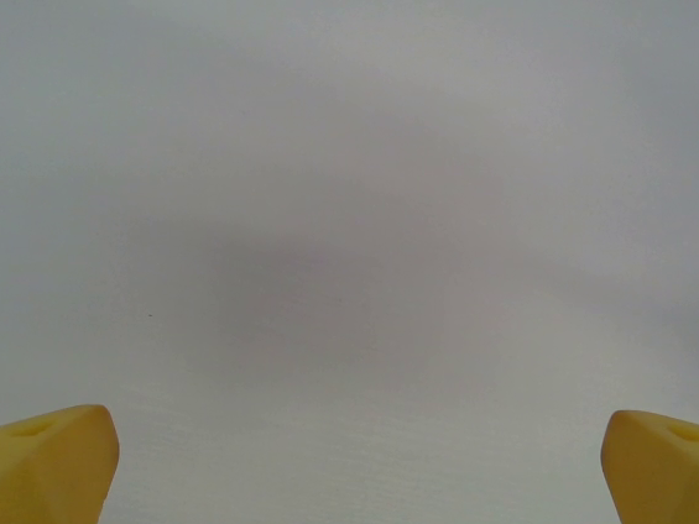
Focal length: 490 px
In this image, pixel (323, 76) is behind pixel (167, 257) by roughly 0.058 metres.
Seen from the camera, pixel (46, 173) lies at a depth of 0.228 metres.
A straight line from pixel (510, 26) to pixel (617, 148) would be 0.113 metres long.
